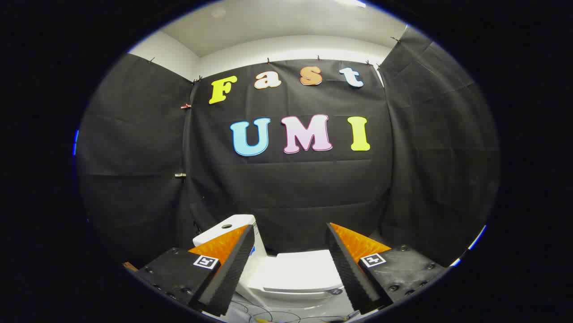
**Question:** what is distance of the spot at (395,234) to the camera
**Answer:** 31.3 inches

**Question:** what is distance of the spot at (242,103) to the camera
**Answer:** 45.7 inches

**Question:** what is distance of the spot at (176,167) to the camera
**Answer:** 40.3 inches

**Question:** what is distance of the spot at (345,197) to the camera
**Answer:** 38.0 inches

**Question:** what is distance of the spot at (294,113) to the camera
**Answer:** 42.5 inches

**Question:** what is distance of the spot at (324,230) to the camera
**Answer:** 38.4 inches

